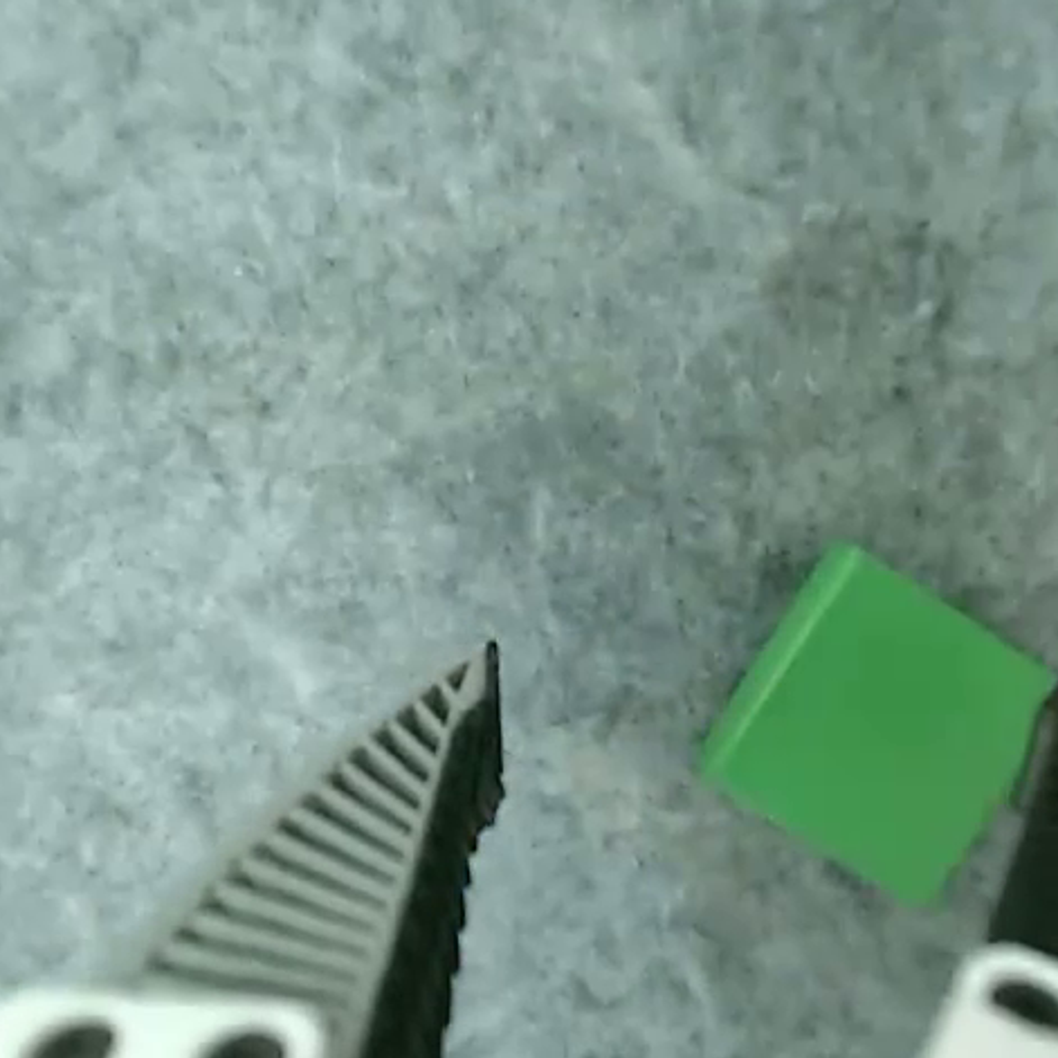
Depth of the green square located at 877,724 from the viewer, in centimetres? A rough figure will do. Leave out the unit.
12
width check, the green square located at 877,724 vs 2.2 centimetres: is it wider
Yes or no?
yes
